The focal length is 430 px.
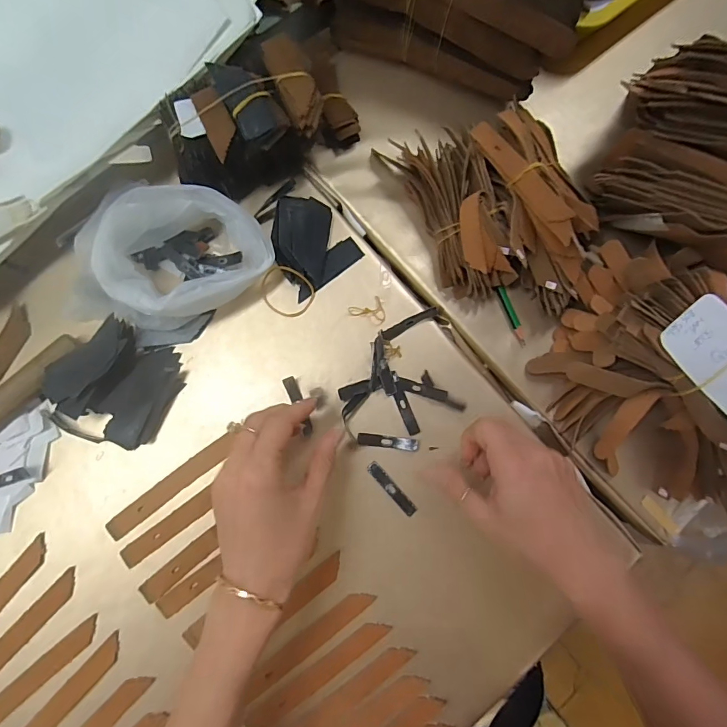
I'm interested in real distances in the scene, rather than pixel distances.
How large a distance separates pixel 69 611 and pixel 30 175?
1.135 ft

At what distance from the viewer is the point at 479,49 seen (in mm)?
354

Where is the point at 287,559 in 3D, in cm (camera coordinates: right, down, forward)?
(-4.8, 12.3, 26.6)

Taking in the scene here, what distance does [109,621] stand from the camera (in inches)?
13.14

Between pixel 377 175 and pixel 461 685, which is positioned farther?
pixel 377 175

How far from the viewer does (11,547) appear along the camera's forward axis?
0.34 meters

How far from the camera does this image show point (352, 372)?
376mm

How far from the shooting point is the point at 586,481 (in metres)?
0.37

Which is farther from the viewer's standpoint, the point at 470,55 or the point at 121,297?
the point at 470,55

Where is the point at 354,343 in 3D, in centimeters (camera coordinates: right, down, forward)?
(-0.8, -1.8, 37.9)

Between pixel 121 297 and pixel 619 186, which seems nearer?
pixel 121 297

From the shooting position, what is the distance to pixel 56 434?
1.164 ft

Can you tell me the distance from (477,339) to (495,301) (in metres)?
0.04

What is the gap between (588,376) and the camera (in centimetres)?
34.5

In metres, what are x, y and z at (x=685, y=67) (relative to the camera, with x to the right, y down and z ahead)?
(0.248, -0.228, 0.329)

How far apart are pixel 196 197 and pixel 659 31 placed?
493 millimetres

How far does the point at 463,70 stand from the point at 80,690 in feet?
1.97

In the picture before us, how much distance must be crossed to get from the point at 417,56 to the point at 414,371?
28.8 centimetres

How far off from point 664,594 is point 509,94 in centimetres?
130.6

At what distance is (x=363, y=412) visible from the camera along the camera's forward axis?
37.0 cm

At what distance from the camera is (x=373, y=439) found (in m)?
0.36
